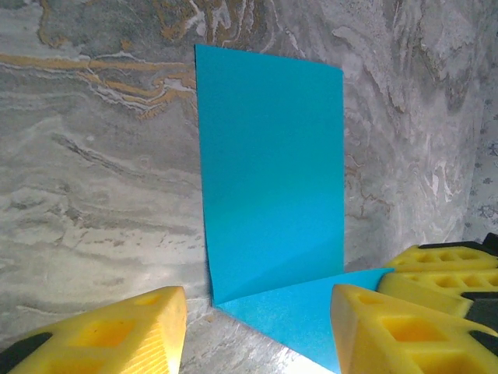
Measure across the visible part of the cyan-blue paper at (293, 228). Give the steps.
Actual span ~ 15.5 cm
Endpoints: (284, 58), (301, 353)
Apparent span = sqrt((301 - 284)**2 + (353 - 58)**2) = 295 px
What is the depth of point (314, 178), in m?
0.165
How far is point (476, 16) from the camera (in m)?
0.368
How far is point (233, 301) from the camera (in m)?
0.134
